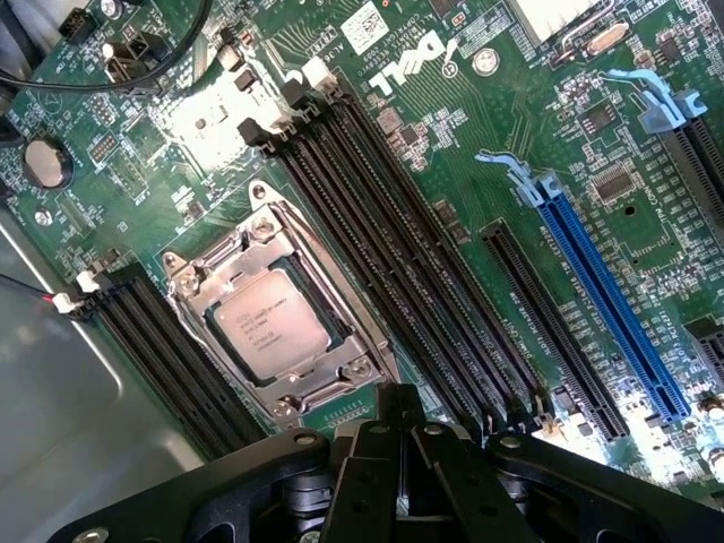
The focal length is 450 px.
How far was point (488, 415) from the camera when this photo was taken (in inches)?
6.92

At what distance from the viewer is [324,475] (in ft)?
0.336

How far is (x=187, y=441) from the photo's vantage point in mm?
236

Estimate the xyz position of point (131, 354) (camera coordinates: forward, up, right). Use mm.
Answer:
(218, -38, -113)

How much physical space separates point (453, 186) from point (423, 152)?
0.016 m

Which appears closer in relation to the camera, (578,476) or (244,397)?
(578,476)

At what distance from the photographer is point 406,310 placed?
0.569 ft

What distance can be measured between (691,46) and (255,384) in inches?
7.86

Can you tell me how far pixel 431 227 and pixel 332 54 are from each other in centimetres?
6.9

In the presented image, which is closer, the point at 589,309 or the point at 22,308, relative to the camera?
the point at 589,309

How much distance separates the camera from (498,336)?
0.546ft

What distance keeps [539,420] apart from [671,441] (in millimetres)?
53

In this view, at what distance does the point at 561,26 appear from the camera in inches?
5.08

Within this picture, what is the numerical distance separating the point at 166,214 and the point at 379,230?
0.095 m

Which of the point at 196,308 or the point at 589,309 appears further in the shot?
the point at 196,308

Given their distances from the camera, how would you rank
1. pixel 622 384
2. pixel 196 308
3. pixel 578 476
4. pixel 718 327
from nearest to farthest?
pixel 578 476 < pixel 718 327 < pixel 622 384 < pixel 196 308

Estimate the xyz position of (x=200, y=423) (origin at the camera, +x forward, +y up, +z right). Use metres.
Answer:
(0.221, -0.073, -0.080)

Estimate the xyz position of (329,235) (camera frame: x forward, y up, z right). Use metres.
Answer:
(0.174, 0.016, -0.012)

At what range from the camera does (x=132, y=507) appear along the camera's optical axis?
7.9 cm

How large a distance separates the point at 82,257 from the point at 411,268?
0.160 metres

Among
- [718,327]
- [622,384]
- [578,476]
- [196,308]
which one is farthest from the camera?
[196,308]

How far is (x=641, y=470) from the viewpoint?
17.2 cm

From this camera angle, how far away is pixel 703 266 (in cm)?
14.4
